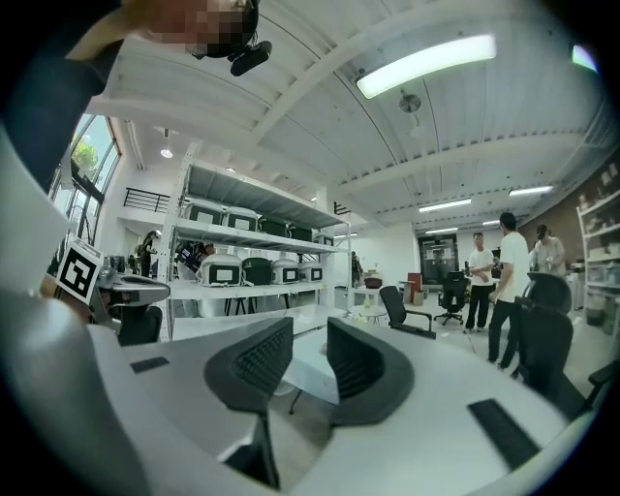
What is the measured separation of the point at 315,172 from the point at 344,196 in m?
0.87

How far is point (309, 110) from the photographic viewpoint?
4.236 ft

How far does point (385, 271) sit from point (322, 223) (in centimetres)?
387.6

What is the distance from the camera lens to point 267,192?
120.1 centimetres

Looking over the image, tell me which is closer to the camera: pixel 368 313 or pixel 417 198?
pixel 368 313

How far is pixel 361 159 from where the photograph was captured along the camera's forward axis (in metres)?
2.06

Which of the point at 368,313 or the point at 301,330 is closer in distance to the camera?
the point at 301,330

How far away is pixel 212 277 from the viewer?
92.5 cm

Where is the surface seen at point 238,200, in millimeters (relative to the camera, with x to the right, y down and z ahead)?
(-697, -454, 1356)

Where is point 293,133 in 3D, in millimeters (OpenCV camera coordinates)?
(-194, -1456, 1621)

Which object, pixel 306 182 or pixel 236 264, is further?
pixel 306 182

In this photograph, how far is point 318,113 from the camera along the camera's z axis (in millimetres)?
1329

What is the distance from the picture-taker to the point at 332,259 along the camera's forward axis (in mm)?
2374

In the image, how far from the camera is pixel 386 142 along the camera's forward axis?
1.65 metres

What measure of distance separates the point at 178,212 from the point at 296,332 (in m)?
1.52

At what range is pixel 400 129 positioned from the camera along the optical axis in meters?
1.37

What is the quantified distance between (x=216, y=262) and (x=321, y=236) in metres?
1.29

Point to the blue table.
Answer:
[313,377]
